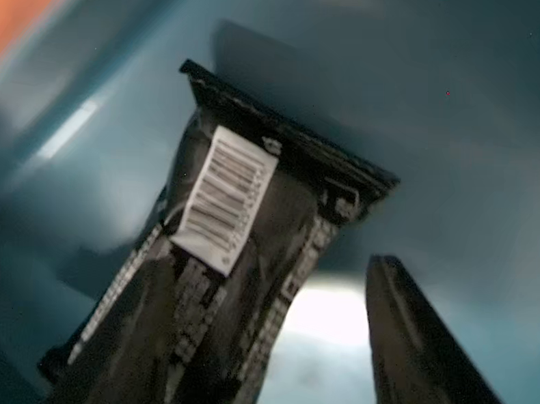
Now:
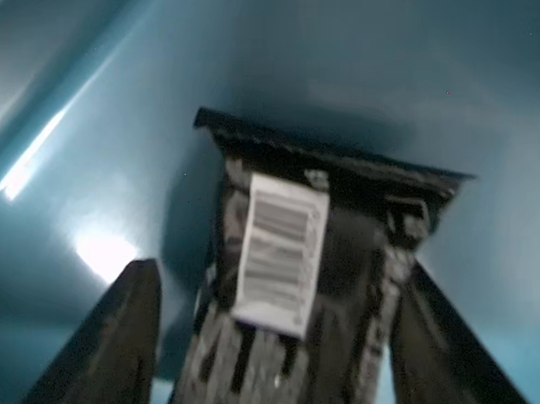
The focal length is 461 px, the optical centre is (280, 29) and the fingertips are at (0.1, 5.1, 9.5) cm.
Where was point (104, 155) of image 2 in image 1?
[137, 131]
